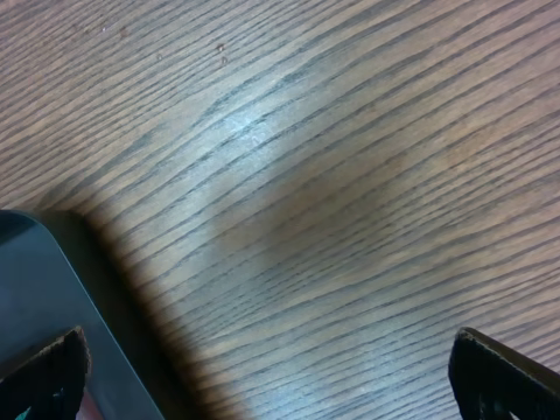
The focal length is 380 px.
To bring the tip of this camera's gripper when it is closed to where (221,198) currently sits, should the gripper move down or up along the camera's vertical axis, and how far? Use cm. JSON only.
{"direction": "up", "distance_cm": 4.0}

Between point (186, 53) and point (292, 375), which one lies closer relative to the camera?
point (186, 53)

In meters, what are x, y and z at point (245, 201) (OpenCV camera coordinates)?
(-0.019, -0.005, 0.204)

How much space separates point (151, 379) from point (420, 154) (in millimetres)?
179

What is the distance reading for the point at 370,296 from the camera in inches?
8.32

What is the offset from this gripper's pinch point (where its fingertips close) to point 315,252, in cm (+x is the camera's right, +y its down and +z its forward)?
(2.3, -1.1, 11.3)

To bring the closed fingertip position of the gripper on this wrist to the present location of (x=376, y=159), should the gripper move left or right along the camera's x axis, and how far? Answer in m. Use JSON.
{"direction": "right", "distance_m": 0.053}

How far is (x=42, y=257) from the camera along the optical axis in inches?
8.22

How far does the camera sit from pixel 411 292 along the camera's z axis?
210mm

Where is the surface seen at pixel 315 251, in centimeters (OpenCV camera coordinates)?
(1.9, 2.3, 20.8)

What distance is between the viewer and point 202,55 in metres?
0.192

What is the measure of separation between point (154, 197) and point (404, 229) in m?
0.136

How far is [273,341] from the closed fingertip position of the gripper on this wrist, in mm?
129

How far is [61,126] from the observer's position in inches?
7.87

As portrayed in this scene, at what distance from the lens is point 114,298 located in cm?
19.6

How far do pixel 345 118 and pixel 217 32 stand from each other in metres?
0.079

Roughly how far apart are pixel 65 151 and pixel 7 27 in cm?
6.9

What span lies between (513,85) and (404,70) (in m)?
0.055

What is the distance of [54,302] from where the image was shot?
213 mm

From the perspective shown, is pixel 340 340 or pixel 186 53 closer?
pixel 186 53

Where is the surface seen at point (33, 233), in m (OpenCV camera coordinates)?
(-0.138, 0.013, 0.206)

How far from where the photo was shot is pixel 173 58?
19.3 cm

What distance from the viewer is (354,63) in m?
0.191

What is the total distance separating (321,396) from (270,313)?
59 millimetres
